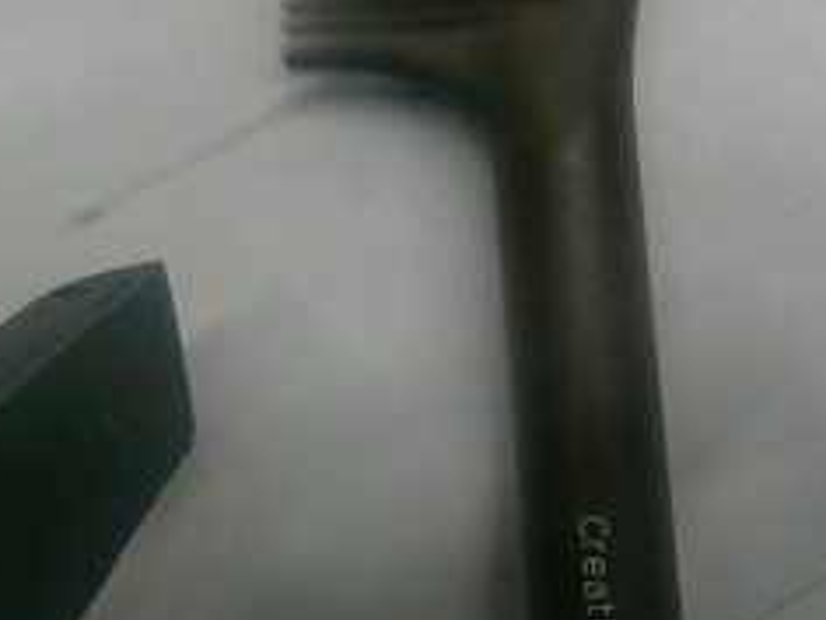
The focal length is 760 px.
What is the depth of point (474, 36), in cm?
9.6
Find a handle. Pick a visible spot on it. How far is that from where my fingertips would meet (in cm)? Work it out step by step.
Where the fingertips would meet: pixel (551, 324), depth ≈ 10.8 cm
Handle: pixel (586, 397), depth ≈ 8.9 cm
Forward = object depth - fingertip depth = 8.9 - 10.8 = -1.9 cm
Right of the fingertips ≈ 0.3 cm
Down from the fingertips ≈ 0.9 cm
Straight-line distance = √(forward² + right² + down²) = √((-1.9)² + 0.3² + 0.9²) = 2.1 cm
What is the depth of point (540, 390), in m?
0.090
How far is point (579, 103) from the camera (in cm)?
9.5
